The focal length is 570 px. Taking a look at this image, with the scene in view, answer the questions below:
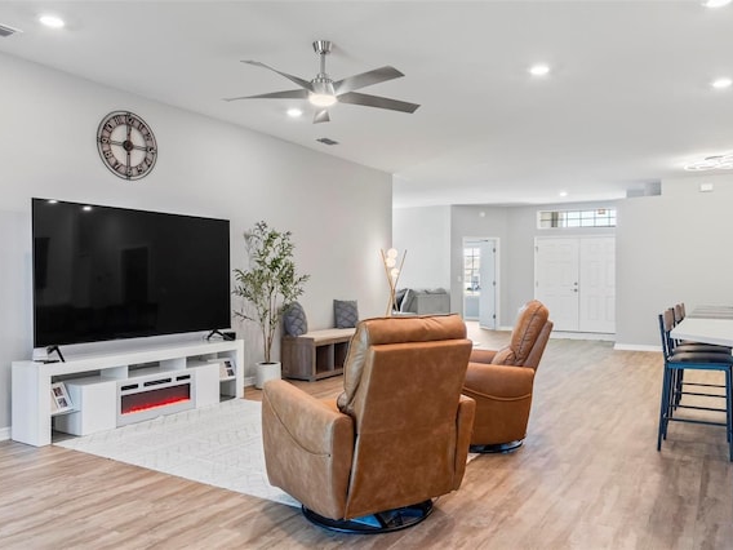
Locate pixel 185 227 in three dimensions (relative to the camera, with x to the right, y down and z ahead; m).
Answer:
(-1.66, -0.43, 5.26)

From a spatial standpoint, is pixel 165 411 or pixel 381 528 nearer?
pixel 381 528

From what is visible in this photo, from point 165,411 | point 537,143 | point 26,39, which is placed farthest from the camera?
point 537,143

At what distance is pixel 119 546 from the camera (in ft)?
8.35

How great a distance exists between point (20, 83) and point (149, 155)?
1128mm

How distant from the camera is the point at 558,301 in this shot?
466 inches

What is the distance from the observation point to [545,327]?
390cm

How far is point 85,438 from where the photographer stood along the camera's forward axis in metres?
4.21

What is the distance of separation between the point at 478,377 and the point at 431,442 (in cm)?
116

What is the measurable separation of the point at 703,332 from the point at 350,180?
17.9 feet

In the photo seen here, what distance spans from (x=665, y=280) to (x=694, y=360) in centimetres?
559

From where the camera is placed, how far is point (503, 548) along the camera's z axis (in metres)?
2.47

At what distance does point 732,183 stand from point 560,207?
3944 mm

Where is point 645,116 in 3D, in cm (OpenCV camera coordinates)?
(275, -156, 550)

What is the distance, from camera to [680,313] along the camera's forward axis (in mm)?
5251

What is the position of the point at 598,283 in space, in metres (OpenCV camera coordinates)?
(4.73, 0.17, 11.42)

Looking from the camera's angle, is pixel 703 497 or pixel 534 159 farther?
pixel 534 159

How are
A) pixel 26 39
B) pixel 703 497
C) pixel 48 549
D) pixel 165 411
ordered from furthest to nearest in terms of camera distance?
1. pixel 165 411
2. pixel 26 39
3. pixel 703 497
4. pixel 48 549

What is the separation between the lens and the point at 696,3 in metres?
3.17

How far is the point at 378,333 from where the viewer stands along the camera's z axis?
2451mm

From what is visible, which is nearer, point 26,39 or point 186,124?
point 26,39

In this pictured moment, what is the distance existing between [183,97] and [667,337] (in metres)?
4.48

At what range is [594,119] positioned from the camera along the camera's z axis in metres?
5.61
